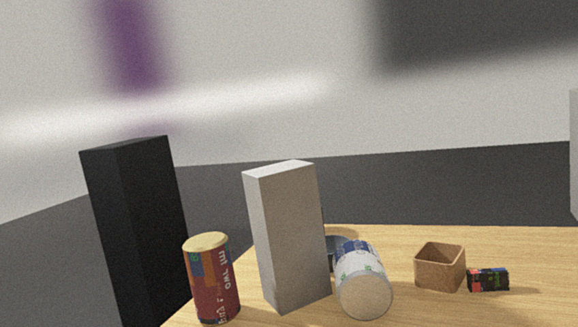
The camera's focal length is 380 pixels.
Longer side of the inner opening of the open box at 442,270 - 67 mm
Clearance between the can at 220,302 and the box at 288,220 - 38 mm
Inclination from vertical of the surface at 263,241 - 0 degrees
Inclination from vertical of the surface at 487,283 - 0 degrees
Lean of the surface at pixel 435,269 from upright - 0 degrees
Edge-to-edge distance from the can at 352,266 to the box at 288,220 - 6 mm
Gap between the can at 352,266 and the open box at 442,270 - 45 mm
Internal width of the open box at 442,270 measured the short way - 55 mm
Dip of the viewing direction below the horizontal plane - 11 degrees
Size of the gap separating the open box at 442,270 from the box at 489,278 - 10 mm
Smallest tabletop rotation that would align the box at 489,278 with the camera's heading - 80 degrees
